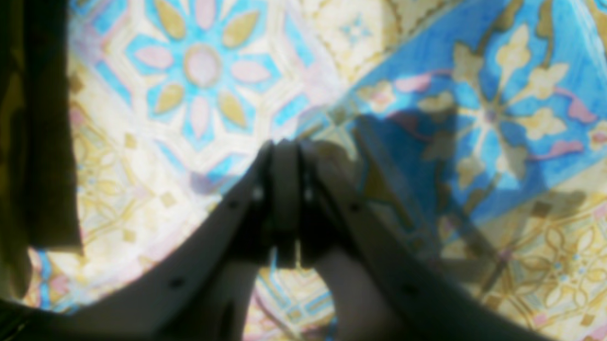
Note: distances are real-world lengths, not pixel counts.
Pixel (446, 166) and pixel (303, 5) sit about 89 mm from each other.
Pixel (121, 212) and pixel (138, 189) sit about 17 mm from each other.
Pixel (377, 84) and pixel (209, 151) sit about 77 mm from each other.
The camera depth at pixel (209, 151) is 133 mm.
Of pixel (303, 5) and pixel (138, 189), the camera is closer to pixel (303, 5).
